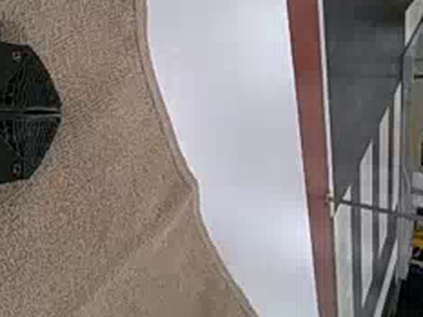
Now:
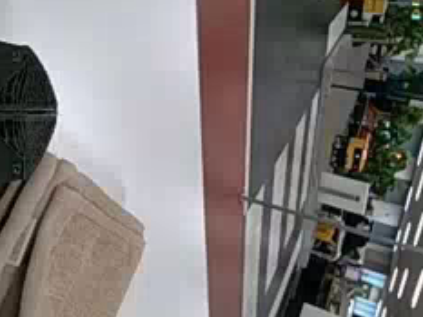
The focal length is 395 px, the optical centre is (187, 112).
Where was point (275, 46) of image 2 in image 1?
[348, 36]
